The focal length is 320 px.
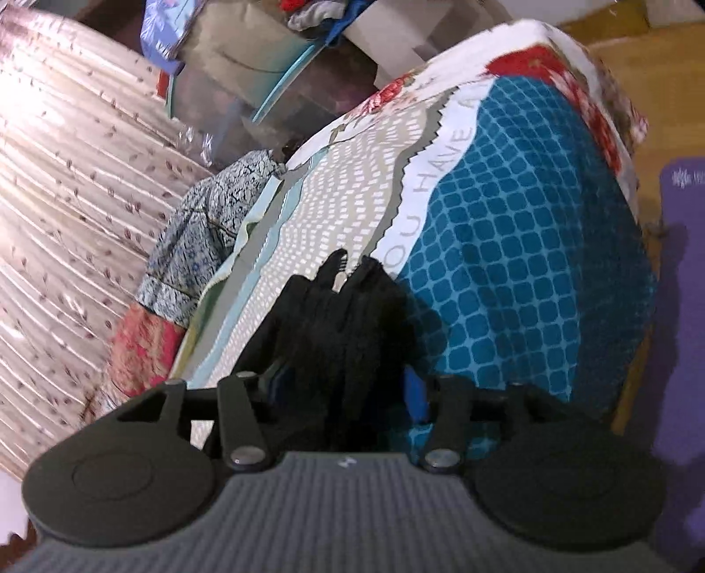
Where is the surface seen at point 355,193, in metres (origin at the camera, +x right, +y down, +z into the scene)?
(0.010, -0.083, 0.302)

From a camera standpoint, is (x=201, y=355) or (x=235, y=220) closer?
(x=201, y=355)

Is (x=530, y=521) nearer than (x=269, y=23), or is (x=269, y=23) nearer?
(x=530, y=521)

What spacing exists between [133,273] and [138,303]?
0.602 m

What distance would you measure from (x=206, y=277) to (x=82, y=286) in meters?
0.845

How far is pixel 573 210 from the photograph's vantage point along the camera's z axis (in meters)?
0.132

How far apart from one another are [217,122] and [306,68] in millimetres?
703

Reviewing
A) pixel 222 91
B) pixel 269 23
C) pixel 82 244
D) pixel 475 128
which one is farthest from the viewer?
pixel 82 244

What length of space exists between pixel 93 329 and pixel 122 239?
412mm

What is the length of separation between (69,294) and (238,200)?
99.2cm

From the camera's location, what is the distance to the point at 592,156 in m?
0.148

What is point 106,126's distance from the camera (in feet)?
3.462

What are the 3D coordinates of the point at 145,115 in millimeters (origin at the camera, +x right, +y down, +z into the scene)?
(-897, -746, 1141)

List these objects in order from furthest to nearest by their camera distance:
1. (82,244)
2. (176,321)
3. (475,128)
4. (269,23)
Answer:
(82,244) > (176,321) > (269,23) > (475,128)

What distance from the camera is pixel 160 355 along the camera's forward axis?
684 millimetres

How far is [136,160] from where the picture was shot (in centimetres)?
115.5

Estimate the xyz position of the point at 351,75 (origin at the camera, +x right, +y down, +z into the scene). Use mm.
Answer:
(12, -406, 557)

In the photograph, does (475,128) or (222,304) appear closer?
(475,128)

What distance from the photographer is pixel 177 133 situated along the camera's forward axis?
1225 millimetres

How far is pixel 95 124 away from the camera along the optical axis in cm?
102.7

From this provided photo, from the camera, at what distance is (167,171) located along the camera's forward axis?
4.062ft

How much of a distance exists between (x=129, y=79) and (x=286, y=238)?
4.716ft

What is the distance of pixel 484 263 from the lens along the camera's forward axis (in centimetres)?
13.8
